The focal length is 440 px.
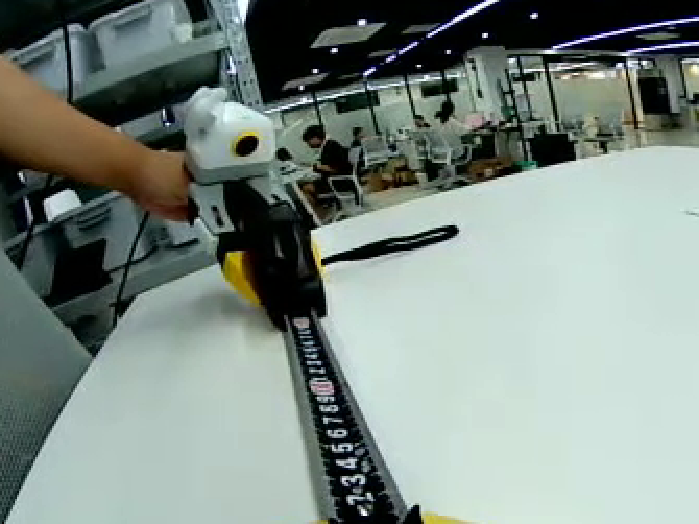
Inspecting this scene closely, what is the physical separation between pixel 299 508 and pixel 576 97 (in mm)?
6267

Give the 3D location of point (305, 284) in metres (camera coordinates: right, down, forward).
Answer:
(-0.031, 0.016, 0.310)

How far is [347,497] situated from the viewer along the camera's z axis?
0.12 m

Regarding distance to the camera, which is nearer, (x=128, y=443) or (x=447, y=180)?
(x=128, y=443)

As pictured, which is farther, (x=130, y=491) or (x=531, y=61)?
(x=531, y=61)

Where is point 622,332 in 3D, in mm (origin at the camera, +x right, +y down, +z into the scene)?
(136, 32, 188)

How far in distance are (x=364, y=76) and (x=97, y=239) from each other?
512.8 centimetres

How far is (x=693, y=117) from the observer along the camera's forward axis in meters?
4.47

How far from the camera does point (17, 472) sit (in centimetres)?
20.8

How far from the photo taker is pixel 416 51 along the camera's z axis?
18.263ft

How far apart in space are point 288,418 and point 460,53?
6368 mm

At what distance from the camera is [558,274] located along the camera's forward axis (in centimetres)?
28.2

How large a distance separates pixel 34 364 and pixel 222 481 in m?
0.26

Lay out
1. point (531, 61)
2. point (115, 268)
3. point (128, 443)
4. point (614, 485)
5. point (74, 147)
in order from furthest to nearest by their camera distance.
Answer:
point (531, 61) > point (115, 268) > point (74, 147) > point (128, 443) > point (614, 485)

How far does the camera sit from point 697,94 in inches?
176.77

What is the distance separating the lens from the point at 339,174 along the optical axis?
183.50 inches

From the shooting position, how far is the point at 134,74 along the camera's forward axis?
949 mm

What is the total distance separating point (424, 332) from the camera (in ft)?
0.82

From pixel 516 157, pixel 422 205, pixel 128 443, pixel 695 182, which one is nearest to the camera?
pixel 128 443

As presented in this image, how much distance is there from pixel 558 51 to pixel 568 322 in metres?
6.45

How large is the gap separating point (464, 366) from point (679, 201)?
14.66 inches

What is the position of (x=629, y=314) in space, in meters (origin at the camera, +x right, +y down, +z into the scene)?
(0.150, 0.024, 0.202)

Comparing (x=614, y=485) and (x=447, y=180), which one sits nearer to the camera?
(x=614, y=485)
